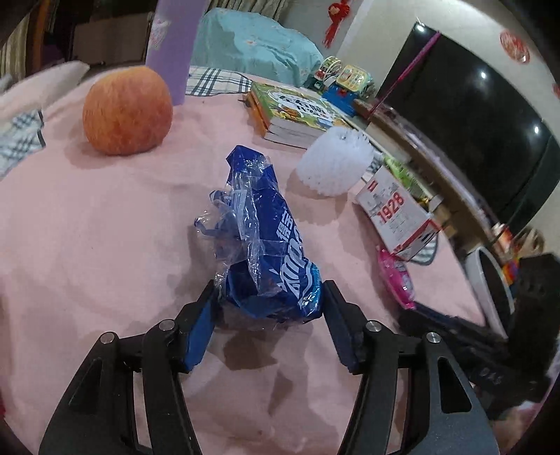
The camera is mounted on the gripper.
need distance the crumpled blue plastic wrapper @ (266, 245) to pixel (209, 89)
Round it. approx. 14 in
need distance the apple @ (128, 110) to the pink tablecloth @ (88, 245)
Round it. approx. 4 in
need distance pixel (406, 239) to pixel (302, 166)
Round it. approx. 4 in
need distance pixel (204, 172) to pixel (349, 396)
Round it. approx. 8 in
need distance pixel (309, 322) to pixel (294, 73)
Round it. approx. 64 in
